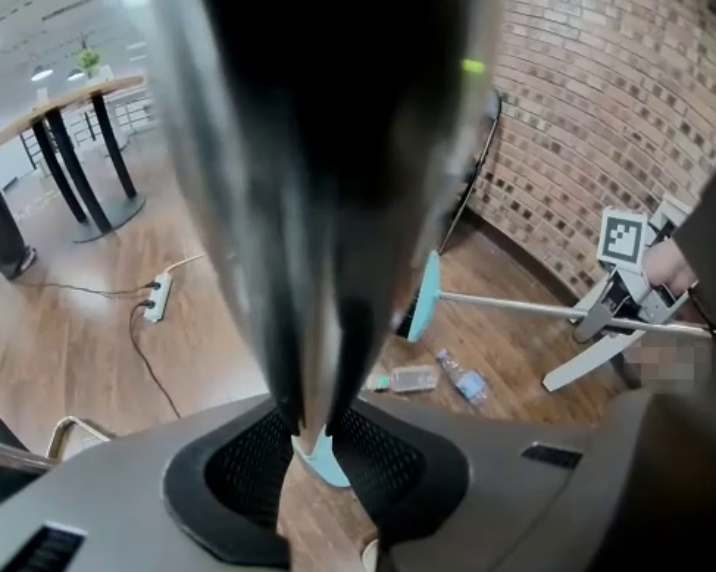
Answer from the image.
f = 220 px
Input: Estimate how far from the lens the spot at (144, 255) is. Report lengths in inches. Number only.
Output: 28.6
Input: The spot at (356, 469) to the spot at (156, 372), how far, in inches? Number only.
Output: 29.1
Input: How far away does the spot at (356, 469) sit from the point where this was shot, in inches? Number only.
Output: 3.3
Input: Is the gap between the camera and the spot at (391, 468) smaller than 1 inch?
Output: nope
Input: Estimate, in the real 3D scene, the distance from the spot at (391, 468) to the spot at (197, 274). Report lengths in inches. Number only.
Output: 36.8
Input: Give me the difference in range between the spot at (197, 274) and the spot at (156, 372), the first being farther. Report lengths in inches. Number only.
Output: 10.1
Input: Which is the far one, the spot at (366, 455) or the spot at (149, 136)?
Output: spot at (149, 136)
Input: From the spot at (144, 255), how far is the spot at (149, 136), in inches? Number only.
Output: 120.9
